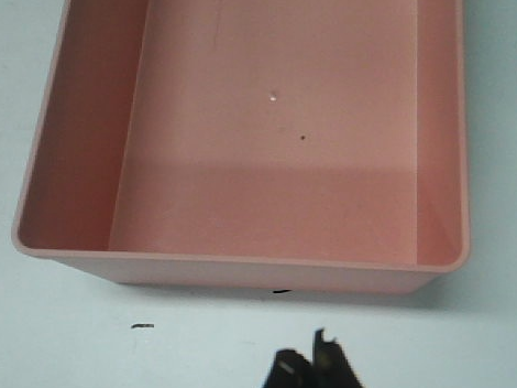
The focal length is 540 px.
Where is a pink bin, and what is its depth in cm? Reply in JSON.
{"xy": [263, 138], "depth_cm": 41.0}
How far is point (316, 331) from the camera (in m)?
0.37
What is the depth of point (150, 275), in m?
0.34
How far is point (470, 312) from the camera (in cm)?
36.8
